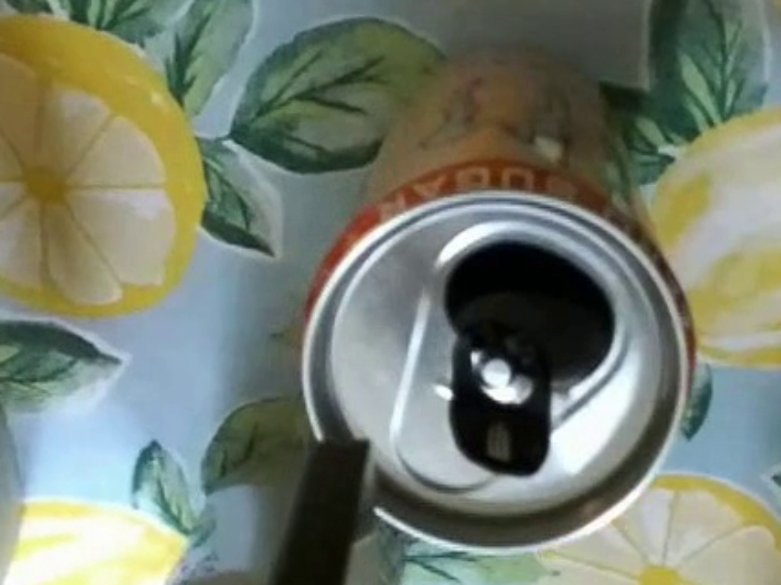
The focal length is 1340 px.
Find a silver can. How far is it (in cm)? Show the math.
Pixel: (502, 324)
Opposite edges: (302, 384), (654, 244)
Apparent size = √((654 − 302)² + (384 − 244)²) = 379 px
Actual size ≈ 5.3 cm
Depth = focal length × actual size ÷ apparent size = 1340 × 5.3 ÷ 379 = 18.7 cm
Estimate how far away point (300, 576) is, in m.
0.125
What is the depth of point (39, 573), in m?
0.371
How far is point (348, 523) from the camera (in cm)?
13.4
